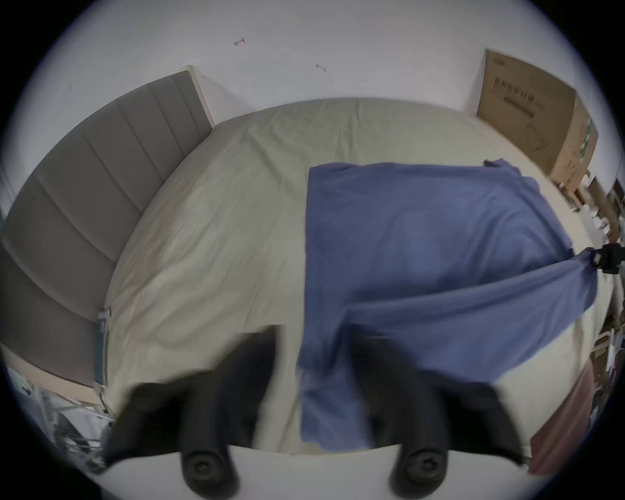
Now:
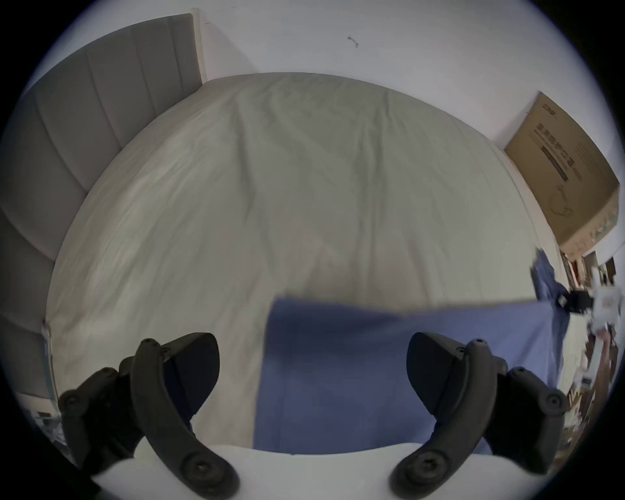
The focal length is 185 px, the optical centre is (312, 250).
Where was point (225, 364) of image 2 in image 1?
[278, 249]
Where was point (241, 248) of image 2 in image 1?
[280, 199]
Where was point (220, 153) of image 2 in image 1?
[253, 164]
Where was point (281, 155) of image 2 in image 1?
[291, 158]
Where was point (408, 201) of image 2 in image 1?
[372, 162]
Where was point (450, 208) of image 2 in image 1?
[405, 160]
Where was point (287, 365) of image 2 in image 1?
[313, 240]
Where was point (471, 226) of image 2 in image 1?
[425, 167]
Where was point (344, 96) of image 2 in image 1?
[325, 114]
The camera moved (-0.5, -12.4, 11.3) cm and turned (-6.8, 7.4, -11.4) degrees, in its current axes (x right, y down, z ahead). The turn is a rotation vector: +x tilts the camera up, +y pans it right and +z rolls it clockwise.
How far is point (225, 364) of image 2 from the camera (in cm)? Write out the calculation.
Match in image 1: (278, 249)
Lens distortion: too large to triangulate
Estimated depth ≈ 10.9 cm
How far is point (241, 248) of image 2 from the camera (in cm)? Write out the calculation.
Match in image 1: (280, 199)
Lens distortion: small
Corrected for the turn = (280, 199) rotated by (6.8, -7.4, 11.4) degrees = (267, 164)
Parallax in y = 164 - 248 = -84 px
Pixels from centre = 164 - 250 = -86 px
Depth = (focal length * move down - pixels from centre * move ahead) / parallax = (185 * (-12.4) - (-86) * 11.3) / (-84) = (-2294 - (-971.8)) / (-84) = -1322.2 / (-84) = 15.7 cm
